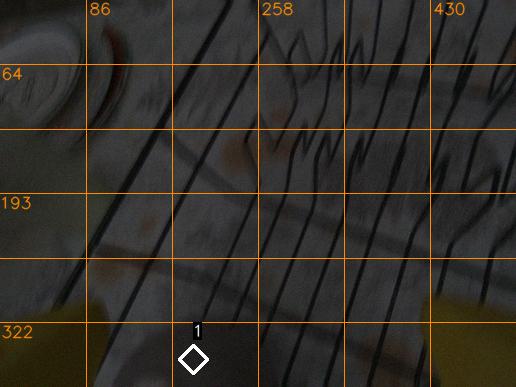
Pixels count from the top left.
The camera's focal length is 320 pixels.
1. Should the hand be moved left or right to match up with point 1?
Left
